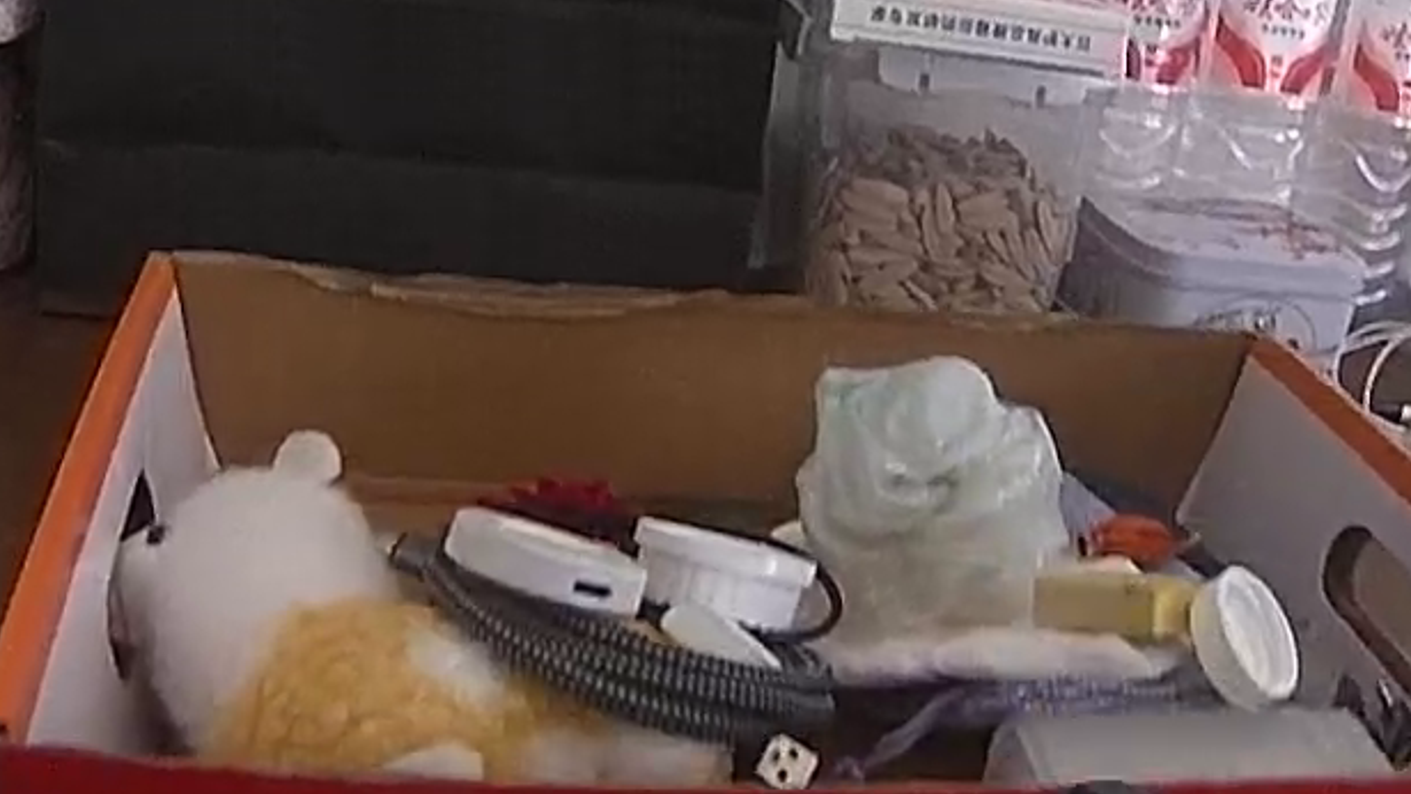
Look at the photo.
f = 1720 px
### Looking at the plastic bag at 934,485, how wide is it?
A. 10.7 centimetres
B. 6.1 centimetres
B

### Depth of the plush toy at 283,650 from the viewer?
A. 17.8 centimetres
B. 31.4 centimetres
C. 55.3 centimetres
B

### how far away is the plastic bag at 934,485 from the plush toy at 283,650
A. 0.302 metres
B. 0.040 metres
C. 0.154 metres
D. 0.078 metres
C

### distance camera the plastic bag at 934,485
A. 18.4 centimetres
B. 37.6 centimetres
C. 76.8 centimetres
B

